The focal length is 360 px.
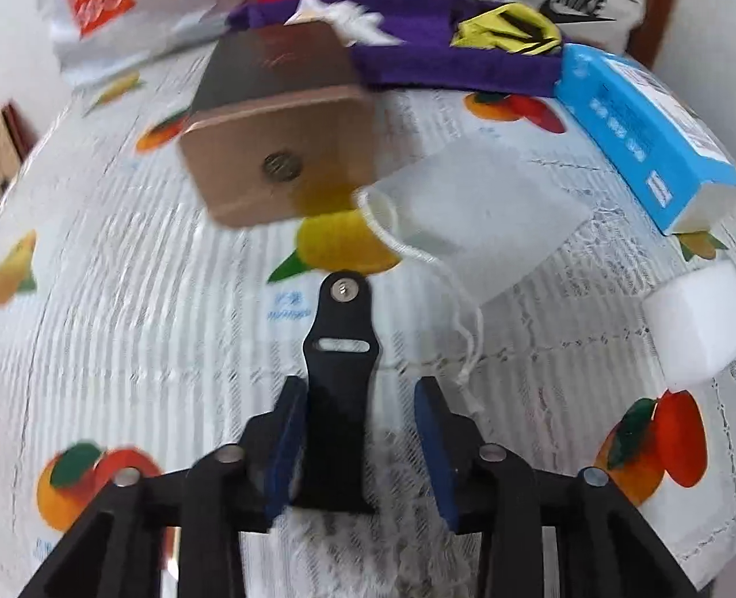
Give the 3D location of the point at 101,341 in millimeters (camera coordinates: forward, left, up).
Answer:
(131, 125, -20)

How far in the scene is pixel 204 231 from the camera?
0.531 ft

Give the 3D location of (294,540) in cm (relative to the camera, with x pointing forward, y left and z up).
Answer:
(9.9, 2.5, -8.3)

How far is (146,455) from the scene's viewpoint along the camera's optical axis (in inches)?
4.31

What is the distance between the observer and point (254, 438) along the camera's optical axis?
0.081 metres

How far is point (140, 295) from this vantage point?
0.469 feet

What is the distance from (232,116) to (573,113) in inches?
10.05

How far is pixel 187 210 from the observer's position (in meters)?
0.170

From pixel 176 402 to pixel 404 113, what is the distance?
0.212 metres

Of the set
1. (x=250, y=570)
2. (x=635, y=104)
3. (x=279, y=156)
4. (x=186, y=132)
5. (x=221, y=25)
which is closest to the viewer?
(x=250, y=570)

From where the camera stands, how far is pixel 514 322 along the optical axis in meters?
0.139

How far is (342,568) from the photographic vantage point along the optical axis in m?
0.094

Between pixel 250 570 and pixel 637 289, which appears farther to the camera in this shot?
pixel 637 289

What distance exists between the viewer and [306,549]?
0.098 m

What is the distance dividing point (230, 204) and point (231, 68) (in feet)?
0.223

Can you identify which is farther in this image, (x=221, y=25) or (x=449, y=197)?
(x=221, y=25)

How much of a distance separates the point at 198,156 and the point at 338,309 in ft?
0.278

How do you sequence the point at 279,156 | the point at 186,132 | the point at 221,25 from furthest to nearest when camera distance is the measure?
the point at 221,25, the point at 279,156, the point at 186,132

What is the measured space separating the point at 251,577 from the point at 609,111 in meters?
0.324

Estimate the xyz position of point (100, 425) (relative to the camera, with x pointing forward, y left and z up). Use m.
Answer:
(0.113, 0.114, -0.055)

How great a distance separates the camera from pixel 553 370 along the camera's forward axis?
129 mm

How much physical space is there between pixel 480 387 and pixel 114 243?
19.7cm

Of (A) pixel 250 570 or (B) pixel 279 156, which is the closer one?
(A) pixel 250 570
